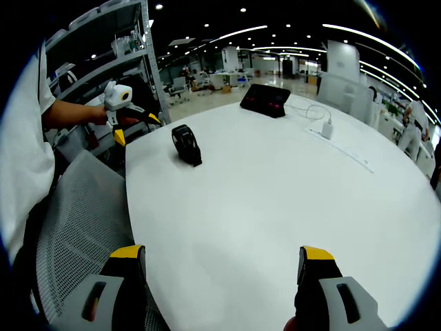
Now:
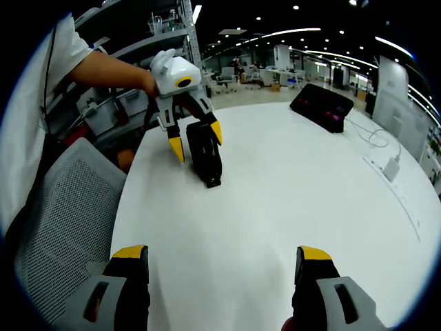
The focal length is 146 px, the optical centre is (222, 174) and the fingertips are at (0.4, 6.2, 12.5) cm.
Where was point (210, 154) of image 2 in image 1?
[192, 147]
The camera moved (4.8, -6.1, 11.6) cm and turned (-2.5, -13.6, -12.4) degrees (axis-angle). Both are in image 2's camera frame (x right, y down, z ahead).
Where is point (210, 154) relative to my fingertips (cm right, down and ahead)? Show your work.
Match in image 1: (192, 147)
Lens distortion: small
With the camera's turn undone = (192, 147) rotated by (2.5, 13.6, 12.4) degrees = (234, 139)
Parallax in x = 234 − 210 = 24 px
Pixels from centre = 234 − 222 = 12 px
Depth = (focal length × move right − pixels from centre × move ahead) ÷ parallax = (146 × 4.8 − 12 × 11.6) ÷ 24 = (700.8 − 139.2) ÷ 24 = 561.6 ÷ 24 = 23.4 cm
Right of the camera = (x − centre x) × depth ÷ focal length = (210 − 222) × 23.4 ÷ 146 = -1.9 cm
Down from the camera = (y − centre y) × depth ÷ focal length = (154 − 174) × 23.4 ÷ 146 = -3.2 cm
From the fingertips = (right, down, depth) − fingertips = (-1.9, -3.2, 23.4) − (0.4, 6.2, 12.5) = (-2.3, -9.4, 10.9) cm
Between the fingers? no
